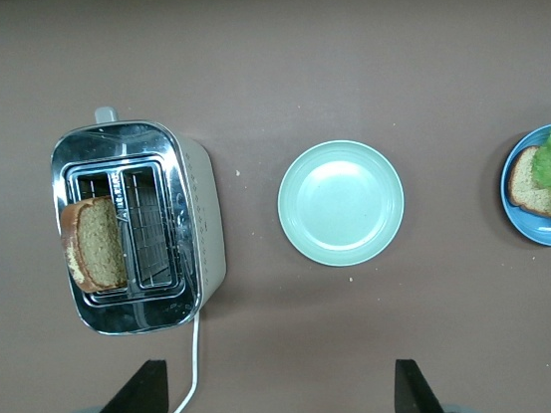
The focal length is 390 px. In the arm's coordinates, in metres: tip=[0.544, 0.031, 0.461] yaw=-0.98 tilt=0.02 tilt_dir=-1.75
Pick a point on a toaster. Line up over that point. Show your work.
Toaster: pixel (200, 218)
Where the gripper would land: (296, 232)
Gap right in the picture: about -0.119 m
Gap up in the picture: about 0.036 m
Picture right, in the arm's axes = (cos(yaw), sin(yaw)) = (cos(-0.98), sin(-0.98)) = (0.557, -0.830)
Picture up, in the arm's axes = (-sin(yaw), cos(yaw)) = (0.830, 0.557)
Move = gap right * picture right + gap up * picture up = -0.119 * (0.557, -0.830) + 0.036 * (0.830, 0.557) = (-0.036, 0.119) m
New position = tip + move = (0.544, 0.031) + (-0.036, 0.119) = (0.508, 0.150) m
Length of the move = sqrt((-0.036)^2 + 0.119^2) = 0.124 m
Lined up to begin with (within 0.02 m)? 0.124 >= 0.02, so no
